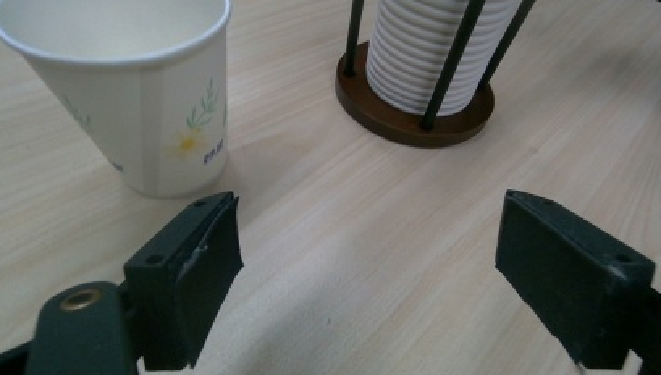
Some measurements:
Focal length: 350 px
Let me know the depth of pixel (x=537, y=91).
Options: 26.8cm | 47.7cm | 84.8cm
26.8cm

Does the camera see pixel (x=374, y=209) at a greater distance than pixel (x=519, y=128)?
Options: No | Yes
No

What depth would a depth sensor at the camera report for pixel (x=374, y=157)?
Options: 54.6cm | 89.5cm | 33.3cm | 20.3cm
20.3cm

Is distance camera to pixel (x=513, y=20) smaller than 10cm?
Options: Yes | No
No

